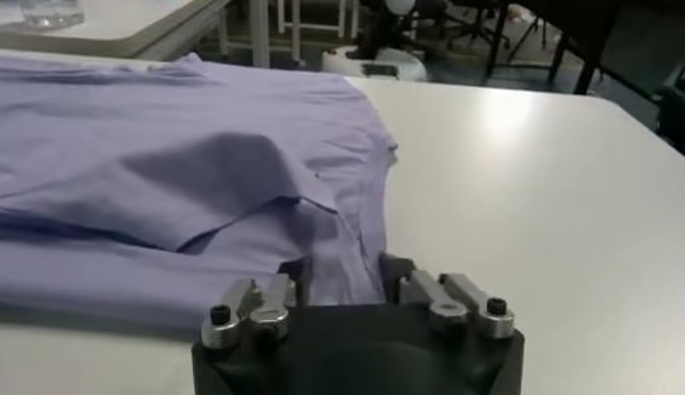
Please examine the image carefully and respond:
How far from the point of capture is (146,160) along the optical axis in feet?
0.861

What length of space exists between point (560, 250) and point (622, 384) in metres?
0.088

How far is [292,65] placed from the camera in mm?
2889

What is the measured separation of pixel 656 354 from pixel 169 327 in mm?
229

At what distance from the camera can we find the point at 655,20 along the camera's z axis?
1880 mm

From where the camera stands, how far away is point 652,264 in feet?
0.800

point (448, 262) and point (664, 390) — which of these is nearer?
point (664, 390)

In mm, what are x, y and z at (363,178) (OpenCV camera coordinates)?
(15, -13, 298)

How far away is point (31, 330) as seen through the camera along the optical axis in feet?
0.619

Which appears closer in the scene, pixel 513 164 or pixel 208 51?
pixel 513 164

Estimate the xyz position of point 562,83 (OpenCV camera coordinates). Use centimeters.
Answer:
(158.2, -81.9, 295.4)

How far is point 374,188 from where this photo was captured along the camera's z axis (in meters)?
0.287

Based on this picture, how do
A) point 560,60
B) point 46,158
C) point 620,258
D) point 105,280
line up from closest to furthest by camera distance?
point 105,280, point 620,258, point 46,158, point 560,60

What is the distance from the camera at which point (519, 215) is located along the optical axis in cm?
27.8

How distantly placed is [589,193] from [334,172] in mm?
191

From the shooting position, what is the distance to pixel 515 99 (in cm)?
45.1

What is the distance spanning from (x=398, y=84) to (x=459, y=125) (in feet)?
0.353

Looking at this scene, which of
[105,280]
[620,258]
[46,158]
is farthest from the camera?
[46,158]

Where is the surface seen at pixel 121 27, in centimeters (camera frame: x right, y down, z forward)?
(-29.7, -22.8, 57.7)

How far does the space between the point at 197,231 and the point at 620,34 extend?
7.597 feet

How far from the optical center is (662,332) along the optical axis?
0.665ft

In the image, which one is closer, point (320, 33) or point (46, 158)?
point (46, 158)

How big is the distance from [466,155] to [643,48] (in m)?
2.258
